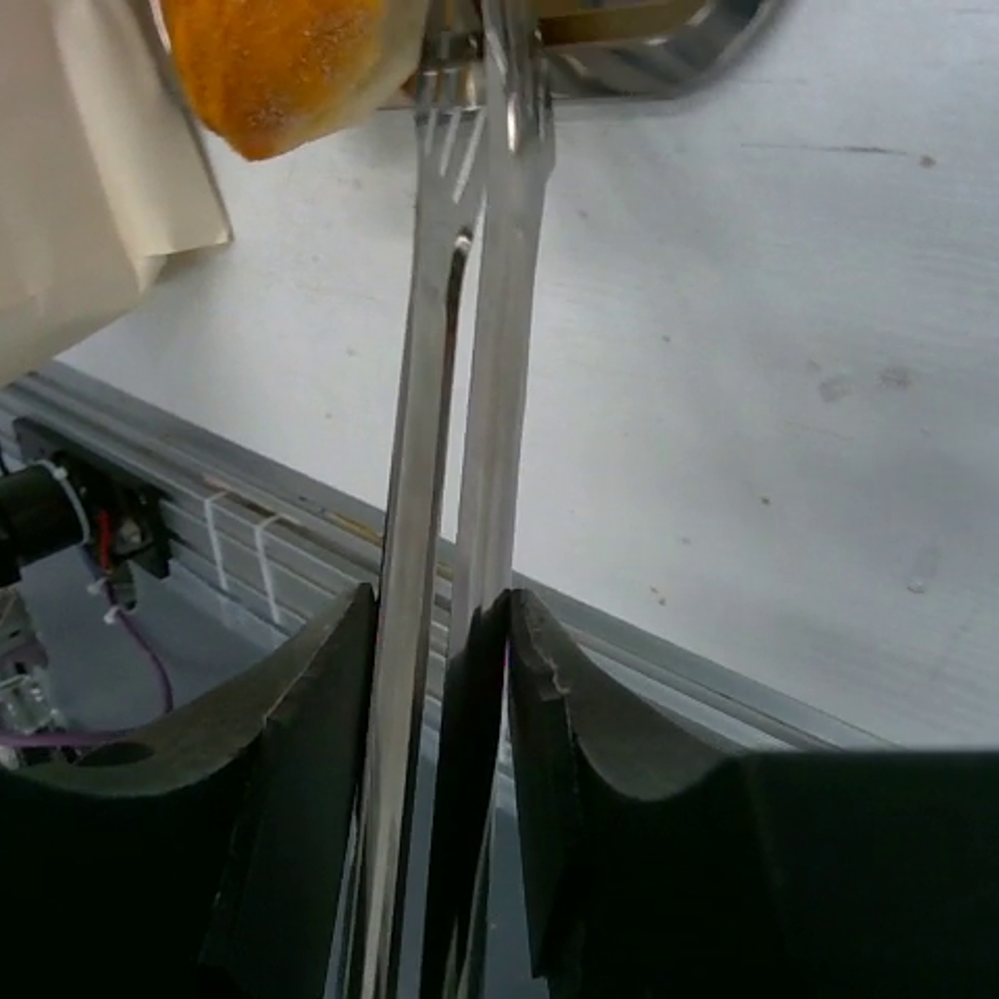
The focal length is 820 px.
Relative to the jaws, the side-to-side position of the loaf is 38 mm to the left.
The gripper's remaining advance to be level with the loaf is 107 mm.
